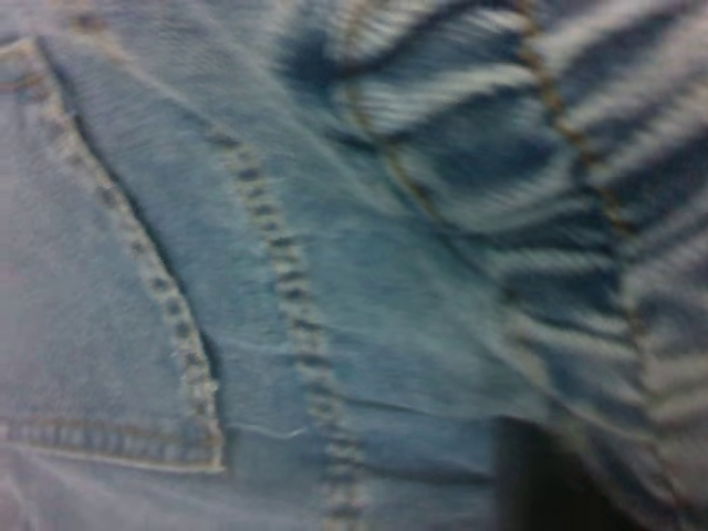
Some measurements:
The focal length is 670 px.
Find the distance between the spot at (703, 106) and the camera. Give it in m.
0.108m

Estimate the real-world distance between the spot at (703, 106) and the spot at (706, 112). Give it in m.
0.001m

Find the distance between the spot at (706, 112) and the camera. Give it in m.
0.108m

